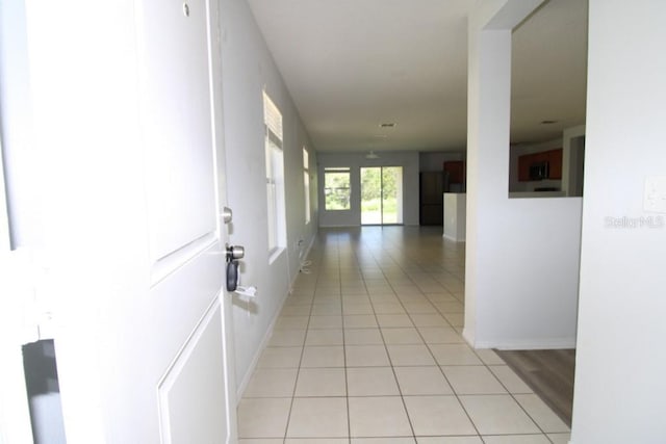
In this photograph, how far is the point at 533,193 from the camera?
167 inches

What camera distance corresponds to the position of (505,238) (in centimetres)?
259

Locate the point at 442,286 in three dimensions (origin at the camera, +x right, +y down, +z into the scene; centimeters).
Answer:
(136, 80, 439)

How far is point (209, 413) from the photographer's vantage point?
94 cm

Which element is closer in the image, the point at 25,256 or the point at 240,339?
the point at 25,256

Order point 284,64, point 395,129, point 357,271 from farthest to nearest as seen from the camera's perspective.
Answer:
1. point 395,129
2. point 357,271
3. point 284,64

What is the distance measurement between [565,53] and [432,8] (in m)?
1.89

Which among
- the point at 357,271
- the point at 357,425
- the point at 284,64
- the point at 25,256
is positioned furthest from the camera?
the point at 357,271

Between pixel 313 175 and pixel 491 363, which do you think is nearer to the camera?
pixel 491 363

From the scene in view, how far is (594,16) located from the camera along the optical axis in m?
1.31

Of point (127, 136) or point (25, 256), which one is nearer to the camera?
point (25, 256)

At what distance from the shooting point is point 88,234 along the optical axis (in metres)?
0.44

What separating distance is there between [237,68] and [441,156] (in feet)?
37.3

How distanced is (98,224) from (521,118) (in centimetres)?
774

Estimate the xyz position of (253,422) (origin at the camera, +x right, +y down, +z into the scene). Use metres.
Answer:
(-0.42, 1.06, 1.87)

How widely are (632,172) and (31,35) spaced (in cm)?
158

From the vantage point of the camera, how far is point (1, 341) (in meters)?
0.40

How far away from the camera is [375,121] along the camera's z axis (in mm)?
6621

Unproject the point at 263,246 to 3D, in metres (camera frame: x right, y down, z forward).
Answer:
(-0.57, 0.21, 2.91)

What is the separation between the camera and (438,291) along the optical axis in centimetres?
416

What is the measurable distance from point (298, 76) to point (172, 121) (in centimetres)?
360

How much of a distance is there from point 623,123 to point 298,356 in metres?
2.30

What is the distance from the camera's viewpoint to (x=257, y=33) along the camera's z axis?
9.21 feet
